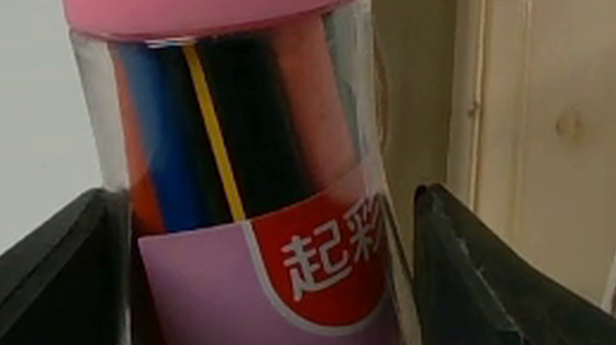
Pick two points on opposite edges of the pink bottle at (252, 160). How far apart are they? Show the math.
True size ≈ 3.7 cm
Edge pixels: (106, 179), (377, 145)
Apparent size = √((377 − 106)² + (179 − 145)²) = 273 px
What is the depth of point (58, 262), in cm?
10.8
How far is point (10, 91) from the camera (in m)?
0.467
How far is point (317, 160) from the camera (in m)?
0.120
